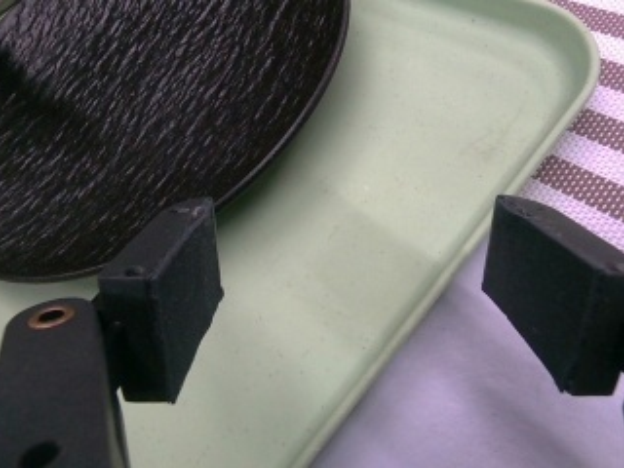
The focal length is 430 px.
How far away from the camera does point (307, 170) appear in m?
0.161

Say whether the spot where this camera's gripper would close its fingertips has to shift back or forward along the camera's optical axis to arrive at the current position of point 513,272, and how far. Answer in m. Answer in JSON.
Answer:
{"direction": "back", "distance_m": 0.022}

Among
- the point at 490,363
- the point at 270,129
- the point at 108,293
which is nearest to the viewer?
the point at 108,293

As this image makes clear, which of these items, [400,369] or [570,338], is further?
[400,369]

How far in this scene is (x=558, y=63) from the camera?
14.9cm

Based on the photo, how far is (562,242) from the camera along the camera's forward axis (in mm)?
76

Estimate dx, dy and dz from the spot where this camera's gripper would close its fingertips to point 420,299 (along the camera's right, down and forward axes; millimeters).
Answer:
(21, 13, 16)

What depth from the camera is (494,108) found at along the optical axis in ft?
0.491

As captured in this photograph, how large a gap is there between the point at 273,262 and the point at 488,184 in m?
0.077

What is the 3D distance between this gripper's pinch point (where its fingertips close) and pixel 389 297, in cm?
2.6

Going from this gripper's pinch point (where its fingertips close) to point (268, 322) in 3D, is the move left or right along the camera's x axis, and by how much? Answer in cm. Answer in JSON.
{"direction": "left", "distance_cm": 2.6}

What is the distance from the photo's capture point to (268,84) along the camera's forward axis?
0.173 m

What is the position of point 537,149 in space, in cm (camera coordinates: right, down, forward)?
(7.4, -2.8, 13.7)

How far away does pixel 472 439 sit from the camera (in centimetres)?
11.0

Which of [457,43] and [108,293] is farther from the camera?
[457,43]

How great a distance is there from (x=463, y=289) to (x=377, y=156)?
57 millimetres

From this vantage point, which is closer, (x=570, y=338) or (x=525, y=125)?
(x=570, y=338)

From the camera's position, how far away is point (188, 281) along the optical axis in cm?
8.3

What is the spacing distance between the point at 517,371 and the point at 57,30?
275 mm

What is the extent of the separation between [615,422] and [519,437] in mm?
23

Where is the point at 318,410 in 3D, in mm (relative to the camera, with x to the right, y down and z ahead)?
(2, 51, 123)

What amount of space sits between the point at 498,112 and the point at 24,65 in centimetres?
23.8

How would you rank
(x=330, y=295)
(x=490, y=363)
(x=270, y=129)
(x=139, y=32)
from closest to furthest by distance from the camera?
(x=490, y=363), (x=330, y=295), (x=270, y=129), (x=139, y=32)

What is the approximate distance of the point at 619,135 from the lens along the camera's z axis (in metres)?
0.136

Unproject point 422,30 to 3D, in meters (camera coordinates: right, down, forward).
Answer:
(0.046, -0.085, 0.175)

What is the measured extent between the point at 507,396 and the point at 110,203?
15.5 centimetres

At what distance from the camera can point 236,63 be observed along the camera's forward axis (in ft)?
0.611
